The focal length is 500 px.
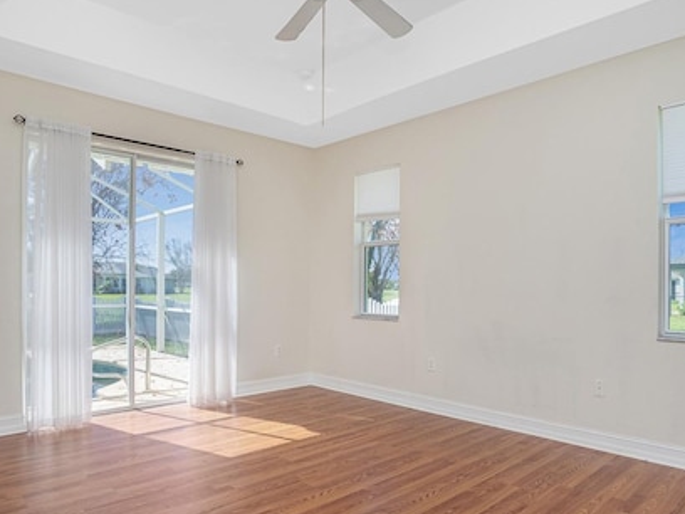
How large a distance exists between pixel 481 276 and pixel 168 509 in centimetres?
318

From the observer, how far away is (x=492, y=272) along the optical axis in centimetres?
447

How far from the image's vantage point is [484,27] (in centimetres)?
388

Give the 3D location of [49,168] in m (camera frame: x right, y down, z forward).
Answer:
(-2.43, -0.72, 4.23)

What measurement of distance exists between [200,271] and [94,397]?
155 centimetres

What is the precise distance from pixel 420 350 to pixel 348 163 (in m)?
2.37

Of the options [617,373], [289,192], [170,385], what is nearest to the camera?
[617,373]

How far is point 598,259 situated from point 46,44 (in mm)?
4443

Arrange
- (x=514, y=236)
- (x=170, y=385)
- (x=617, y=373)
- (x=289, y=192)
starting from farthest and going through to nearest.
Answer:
(x=289, y=192) > (x=170, y=385) > (x=514, y=236) > (x=617, y=373)

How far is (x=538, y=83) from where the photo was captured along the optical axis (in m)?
4.27

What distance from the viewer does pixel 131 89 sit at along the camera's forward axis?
14.9ft

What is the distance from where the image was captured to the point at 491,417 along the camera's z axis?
14.3 feet

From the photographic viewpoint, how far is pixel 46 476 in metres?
3.09

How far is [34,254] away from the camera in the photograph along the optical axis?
162 inches

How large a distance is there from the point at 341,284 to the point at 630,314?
123 inches

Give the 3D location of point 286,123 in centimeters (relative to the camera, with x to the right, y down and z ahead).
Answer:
(-59, -140, 543)

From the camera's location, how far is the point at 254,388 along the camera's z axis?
5.60 m

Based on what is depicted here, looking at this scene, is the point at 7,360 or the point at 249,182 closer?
the point at 7,360

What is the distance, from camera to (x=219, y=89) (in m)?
4.80

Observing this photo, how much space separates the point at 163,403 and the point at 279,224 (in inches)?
93.7

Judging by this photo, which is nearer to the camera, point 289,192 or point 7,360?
point 7,360

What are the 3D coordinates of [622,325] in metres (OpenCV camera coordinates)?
(2.09, 0.51, 3.66)
